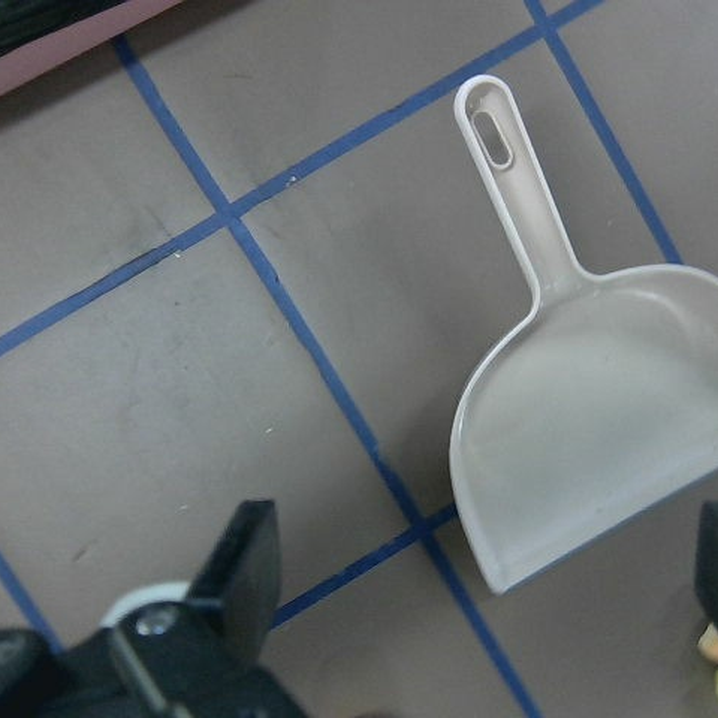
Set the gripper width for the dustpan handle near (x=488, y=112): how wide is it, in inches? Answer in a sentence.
In reality, the dustpan handle near (x=488, y=112) is 1.4 in wide.

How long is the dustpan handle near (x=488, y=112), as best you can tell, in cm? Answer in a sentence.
The longest visible dimension of the dustpan handle near (x=488, y=112) is 14.3 cm.

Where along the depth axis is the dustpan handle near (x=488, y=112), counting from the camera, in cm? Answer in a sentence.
In camera coordinates, the dustpan handle near (x=488, y=112) has a depth of 43.2 cm.

